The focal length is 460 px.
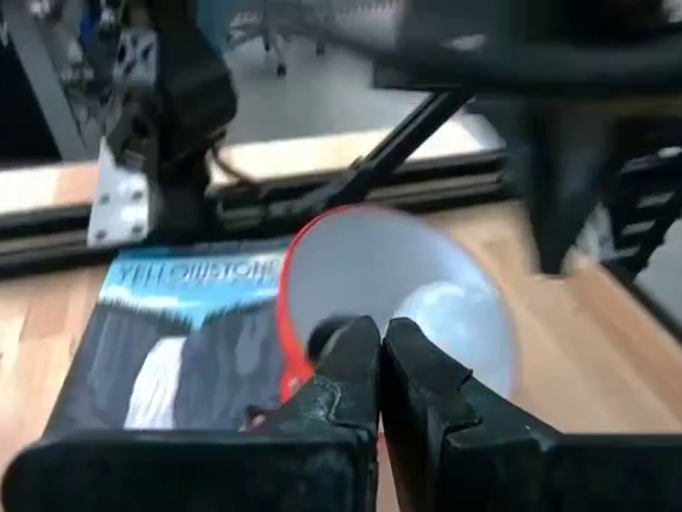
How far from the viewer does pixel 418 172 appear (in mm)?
486

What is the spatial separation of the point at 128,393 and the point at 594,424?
0.313 metres

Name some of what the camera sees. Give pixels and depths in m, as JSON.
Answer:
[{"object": "blue-covered book", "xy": [181, 342], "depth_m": 0.334}]

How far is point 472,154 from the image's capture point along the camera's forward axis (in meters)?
0.519

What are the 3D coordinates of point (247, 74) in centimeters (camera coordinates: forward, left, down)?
(256.9, 52.0, -101.1)

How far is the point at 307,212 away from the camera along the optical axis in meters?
0.425

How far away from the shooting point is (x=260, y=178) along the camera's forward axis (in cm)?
47.1

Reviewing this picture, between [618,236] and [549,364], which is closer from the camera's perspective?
[549,364]

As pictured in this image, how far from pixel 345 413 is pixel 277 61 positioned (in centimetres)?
286.5

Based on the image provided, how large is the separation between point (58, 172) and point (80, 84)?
1.957 meters

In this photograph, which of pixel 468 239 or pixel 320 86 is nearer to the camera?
pixel 468 239

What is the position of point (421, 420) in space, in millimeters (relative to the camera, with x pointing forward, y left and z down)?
(68, -12, 24)

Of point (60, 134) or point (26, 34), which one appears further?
point (60, 134)

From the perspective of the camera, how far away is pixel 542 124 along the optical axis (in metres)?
0.178

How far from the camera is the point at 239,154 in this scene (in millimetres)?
527

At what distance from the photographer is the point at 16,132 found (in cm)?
181.5

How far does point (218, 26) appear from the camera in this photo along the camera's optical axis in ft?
1.092

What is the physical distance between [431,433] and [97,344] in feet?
1.075
